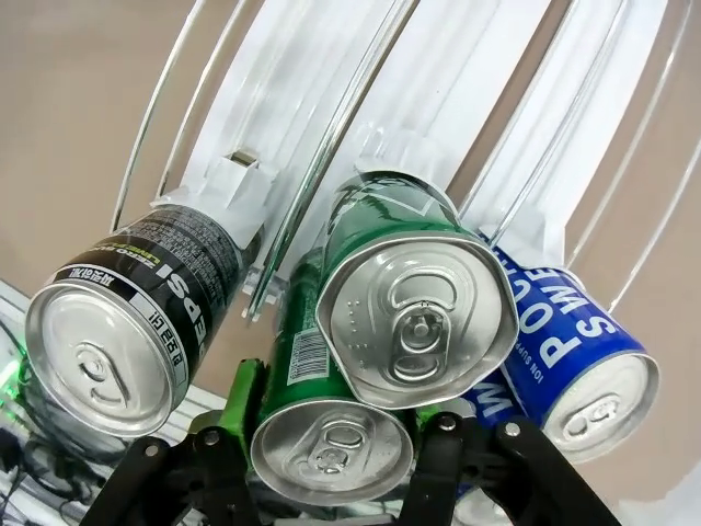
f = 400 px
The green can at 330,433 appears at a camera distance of 107 millimeters.
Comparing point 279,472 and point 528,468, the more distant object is point 279,472.
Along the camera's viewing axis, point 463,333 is 96 millimeters out.
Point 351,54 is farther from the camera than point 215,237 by 41 millimeters.
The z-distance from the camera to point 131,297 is 91 millimeters.
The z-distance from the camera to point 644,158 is 214 millimeters.
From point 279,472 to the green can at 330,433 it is 25 millimeters.
